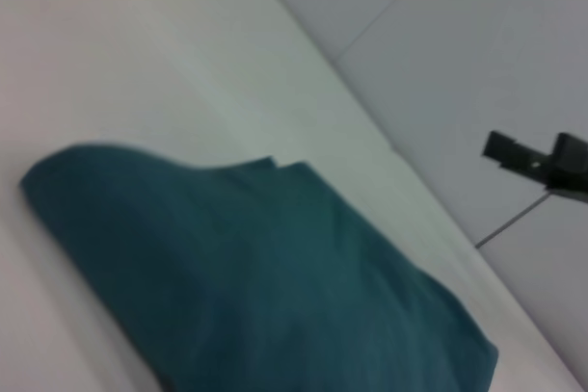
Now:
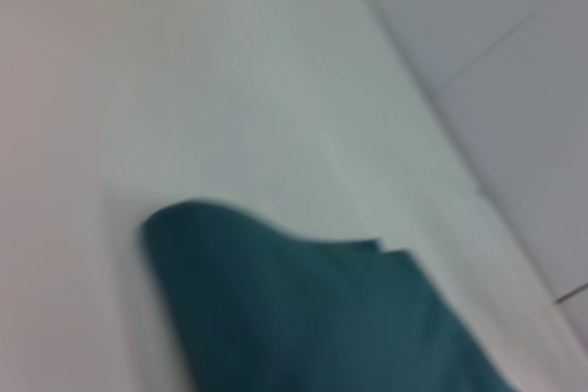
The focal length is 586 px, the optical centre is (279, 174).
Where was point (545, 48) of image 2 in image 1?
[437, 2]
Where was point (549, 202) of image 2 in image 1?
[458, 152]
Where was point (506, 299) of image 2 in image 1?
[424, 244]
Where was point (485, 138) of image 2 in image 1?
[391, 97]
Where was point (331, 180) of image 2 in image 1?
[228, 135]
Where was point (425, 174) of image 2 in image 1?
[333, 132]
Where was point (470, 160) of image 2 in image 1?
[379, 121]
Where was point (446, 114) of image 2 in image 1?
[352, 78]
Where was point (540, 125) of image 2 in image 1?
[441, 78]
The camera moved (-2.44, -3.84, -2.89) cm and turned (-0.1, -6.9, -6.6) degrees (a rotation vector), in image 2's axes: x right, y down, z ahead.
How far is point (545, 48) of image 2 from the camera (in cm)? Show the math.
Same point in image 1: (437, 2)
Lens distortion: small
Corrected for the turn = (437, 2) rotated by (0.1, 6.9, 6.6) degrees = (536, 18)
Disparity in y = 18 - 48 = -30 px
Pixels from centre = 18 - 174 = -156 px
Depth = (focal length * move down - pixels from centre * move ahead) / disparity = (586 * (-3.84) - (-156) * (-2.89)) / (-30) = (-2250.24 - 450.84) / (-30) = -2701.08 / (-30) = 90.0 cm
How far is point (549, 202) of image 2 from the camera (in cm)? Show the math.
Same point in image 1: (458, 152)
Lens distortion: small
Corrected for the turn = (458, 152) rotated by (0.1, 6.9, 6.6) degrees = (540, 176)
Disparity in y = 176 - 202 = -26 px
Pixels from centre = 176 - 174 = 2 px
Depth = (focal length * move down - pixels from centre * move ahead) / disparity = (586 * (-3.84) - 2 * (-2.89)) / (-26) = (-2250.24 - (-5.78)) / (-26) = -2244.46 / (-26) = 86.3 cm
